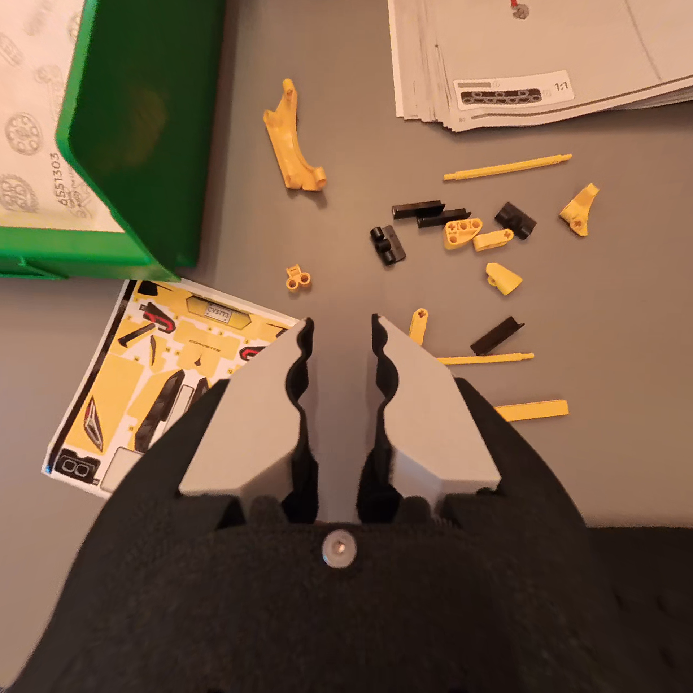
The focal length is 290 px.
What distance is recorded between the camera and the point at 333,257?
0.616 ft

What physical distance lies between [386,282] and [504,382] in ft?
0.314

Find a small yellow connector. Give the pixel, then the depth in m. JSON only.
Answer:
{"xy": [298, 278], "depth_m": 0.178}

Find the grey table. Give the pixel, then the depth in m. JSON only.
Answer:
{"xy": [337, 112], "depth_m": 0.200}

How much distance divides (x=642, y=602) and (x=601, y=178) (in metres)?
0.248

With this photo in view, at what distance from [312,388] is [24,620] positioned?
0.657 feet

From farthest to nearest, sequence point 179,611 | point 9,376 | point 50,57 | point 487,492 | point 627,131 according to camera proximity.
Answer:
point 627,131 → point 9,376 → point 50,57 → point 487,492 → point 179,611

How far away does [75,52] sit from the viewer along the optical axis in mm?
88

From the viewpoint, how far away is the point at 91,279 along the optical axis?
0.183 meters

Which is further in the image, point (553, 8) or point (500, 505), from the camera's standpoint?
point (553, 8)

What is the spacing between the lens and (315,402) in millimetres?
176

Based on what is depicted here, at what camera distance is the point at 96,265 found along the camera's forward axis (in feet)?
0.451

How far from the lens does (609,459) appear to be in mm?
174

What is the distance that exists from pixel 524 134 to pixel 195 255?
0.770 feet

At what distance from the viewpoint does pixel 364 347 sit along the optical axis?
0.594 ft

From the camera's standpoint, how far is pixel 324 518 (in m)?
0.168

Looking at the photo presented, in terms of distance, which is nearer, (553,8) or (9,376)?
(9,376)

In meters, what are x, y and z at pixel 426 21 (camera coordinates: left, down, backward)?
(-0.056, -0.229, -0.205)

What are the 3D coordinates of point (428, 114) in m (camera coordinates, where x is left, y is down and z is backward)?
(-0.056, -0.157, -0.197)
